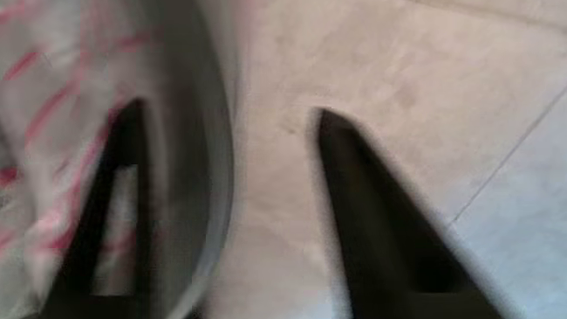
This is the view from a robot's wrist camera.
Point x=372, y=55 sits 434mm from the camera.
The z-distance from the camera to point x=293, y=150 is 505mm.
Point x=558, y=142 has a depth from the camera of 517mm.
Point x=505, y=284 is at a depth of 679mm.
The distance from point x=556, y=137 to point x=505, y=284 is 230mm.
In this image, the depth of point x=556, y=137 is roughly 513mm.
